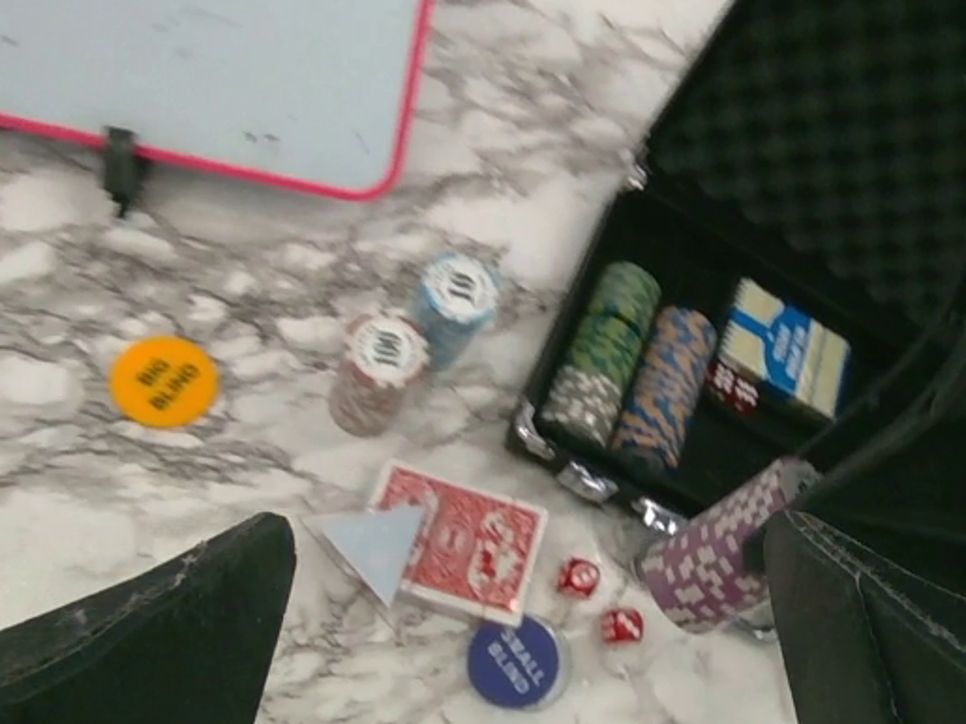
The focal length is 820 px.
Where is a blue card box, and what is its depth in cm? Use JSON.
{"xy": [775, 357], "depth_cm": 53.3}
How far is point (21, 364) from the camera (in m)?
0.384
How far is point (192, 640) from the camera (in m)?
0.107
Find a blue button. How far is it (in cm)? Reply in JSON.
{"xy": [516, 663], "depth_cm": 41.4}
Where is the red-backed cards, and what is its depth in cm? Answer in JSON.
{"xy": [460, 537], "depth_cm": 41.3}
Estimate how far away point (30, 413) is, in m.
0.378
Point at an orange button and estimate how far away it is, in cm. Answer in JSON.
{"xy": [166, 379], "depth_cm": 40.5}
